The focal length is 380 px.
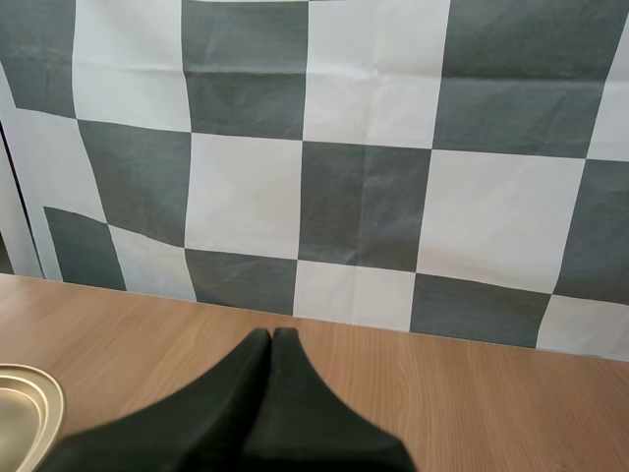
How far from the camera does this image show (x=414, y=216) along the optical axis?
1.551 feet

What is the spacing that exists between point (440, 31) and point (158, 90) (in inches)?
13.95

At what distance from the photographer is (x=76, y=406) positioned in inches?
14.82

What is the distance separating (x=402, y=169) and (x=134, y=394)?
39.0 cm

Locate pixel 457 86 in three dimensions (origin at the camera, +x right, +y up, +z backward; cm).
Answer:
(15.6, 17.1, -41.9)

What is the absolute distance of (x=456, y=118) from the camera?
0.43m

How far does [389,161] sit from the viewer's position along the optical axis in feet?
1.52

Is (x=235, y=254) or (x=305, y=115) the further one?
(x=235, y=254)

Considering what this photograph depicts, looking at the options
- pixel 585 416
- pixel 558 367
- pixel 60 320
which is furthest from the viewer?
pixel 60 320

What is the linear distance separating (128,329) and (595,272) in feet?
1.87

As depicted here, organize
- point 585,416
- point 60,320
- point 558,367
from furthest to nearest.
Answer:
1. point 60,320
2. point 558,367
3. point 585,416

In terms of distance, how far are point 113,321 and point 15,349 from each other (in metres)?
0.11

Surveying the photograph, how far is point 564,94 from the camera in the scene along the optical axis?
0.39 m

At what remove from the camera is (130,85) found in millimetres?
501

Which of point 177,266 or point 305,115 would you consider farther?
point 177,266

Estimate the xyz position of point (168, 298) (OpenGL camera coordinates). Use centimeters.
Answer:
(-21.9, -8.6, -56.0)

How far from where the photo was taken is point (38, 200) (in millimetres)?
641

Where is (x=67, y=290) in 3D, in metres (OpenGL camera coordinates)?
(-0.375, -0.076, -0.567)

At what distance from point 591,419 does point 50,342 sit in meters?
0.61

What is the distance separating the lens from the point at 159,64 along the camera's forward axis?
0.48 m

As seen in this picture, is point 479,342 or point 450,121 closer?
point 450,121

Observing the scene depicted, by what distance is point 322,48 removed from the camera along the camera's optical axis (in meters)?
0.45

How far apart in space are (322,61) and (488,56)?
183 millimetres
